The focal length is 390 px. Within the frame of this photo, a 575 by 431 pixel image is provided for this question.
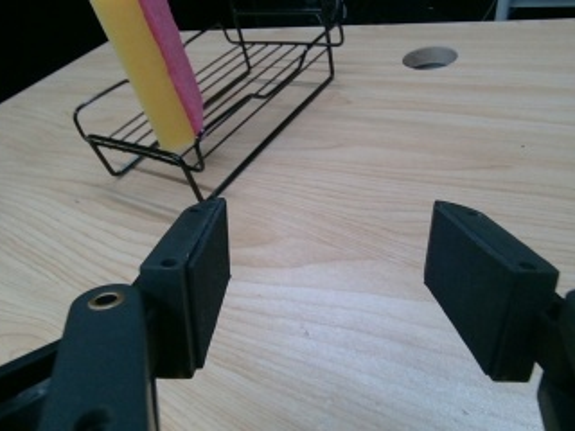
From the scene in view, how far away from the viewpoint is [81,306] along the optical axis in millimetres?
66

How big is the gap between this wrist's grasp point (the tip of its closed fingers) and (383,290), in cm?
9.9

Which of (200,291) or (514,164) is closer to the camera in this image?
(200,291)

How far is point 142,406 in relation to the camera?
4.8 cm

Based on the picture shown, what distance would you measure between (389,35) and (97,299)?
0.442 metres

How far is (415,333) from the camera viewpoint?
17.8 cm

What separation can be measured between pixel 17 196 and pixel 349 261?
31.4 cm

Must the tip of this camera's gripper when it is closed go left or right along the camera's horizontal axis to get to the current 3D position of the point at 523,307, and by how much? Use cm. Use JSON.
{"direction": "right", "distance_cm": 3.3}

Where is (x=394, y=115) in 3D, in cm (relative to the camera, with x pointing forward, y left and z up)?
(30.9, -8.5, 7.9)

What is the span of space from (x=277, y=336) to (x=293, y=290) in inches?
1.10

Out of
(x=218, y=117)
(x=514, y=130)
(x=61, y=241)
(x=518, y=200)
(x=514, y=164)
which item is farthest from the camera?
(x=218, y=117)

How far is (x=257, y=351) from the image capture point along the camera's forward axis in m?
0.191

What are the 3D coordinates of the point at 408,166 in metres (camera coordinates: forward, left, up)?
(0.261, -0.082, 0.033)

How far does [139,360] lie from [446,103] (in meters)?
0.311

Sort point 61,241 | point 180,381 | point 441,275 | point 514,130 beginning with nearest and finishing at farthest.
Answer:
1. point 441,275
2. point 180,381
3. point 514,130
4. point 61,241

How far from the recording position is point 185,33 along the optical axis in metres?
0.605

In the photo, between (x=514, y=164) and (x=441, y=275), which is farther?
(x=514, y=164)

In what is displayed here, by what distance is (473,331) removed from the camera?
8.3 centimetres

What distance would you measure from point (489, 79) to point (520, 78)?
0.074ft

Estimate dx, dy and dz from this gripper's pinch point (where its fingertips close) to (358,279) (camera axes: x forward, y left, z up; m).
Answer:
(0.094, -0.026, -0.027)

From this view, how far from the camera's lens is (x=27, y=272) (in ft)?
0.898

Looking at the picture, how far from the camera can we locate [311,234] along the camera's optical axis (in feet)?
0.776

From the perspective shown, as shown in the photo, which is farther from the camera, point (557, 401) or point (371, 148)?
point (371, 148)

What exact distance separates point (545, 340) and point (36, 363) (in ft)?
0.290

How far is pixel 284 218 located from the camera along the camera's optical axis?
0.827 feet

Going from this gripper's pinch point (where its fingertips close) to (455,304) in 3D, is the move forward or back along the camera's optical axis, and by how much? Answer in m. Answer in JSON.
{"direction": "back", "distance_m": 0.022}

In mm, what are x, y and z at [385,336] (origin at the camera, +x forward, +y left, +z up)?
(180, -46, -56)
